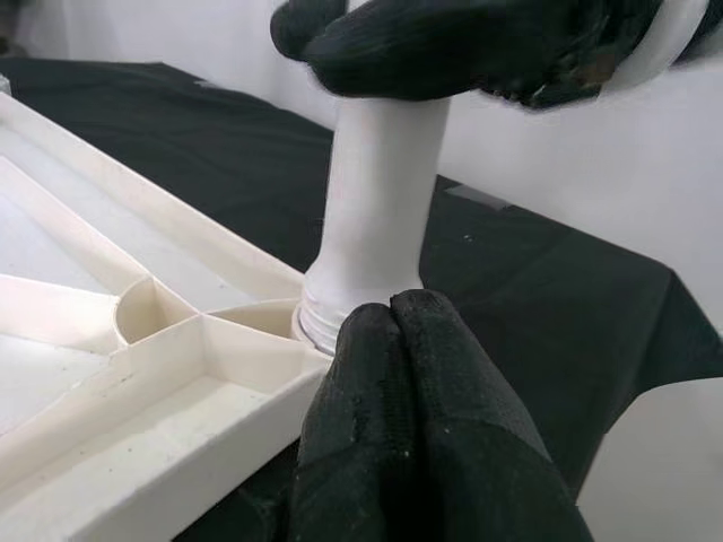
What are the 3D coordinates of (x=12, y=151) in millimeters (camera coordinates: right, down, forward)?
(-248, -84, 318)

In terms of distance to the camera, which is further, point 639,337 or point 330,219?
point 639,337

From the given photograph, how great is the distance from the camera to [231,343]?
0.175m

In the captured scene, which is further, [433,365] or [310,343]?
[310,343]

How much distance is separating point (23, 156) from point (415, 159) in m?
0.302

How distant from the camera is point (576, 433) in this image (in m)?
0.224

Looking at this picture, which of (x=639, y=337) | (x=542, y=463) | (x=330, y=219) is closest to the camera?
(x=542, y=463)

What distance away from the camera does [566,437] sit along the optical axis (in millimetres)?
219

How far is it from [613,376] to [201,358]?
0.760 feet

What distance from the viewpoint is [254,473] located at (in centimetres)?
15.4

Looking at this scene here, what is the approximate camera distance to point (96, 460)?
0.471 ft

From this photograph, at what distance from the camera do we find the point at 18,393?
166 millimetres

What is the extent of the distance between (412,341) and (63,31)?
108.6 centimetres

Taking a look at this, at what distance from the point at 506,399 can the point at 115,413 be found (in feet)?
0.473

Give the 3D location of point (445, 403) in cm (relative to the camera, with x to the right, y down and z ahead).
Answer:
(1.1, 1.8, 6.0)

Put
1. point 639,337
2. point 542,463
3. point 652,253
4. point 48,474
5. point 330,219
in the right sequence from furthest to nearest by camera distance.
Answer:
point 652,253 → point 639,337 → point 330,219 → point 48,474 → point 542,463

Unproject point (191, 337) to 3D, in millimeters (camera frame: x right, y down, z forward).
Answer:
(-66, 25, 171)

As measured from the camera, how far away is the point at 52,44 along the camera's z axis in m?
0.875

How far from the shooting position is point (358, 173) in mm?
163

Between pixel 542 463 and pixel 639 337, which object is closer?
pixel 542 463

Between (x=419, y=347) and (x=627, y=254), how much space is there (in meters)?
0.414

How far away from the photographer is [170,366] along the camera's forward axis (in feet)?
0.550

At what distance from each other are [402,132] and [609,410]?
7.65 inches
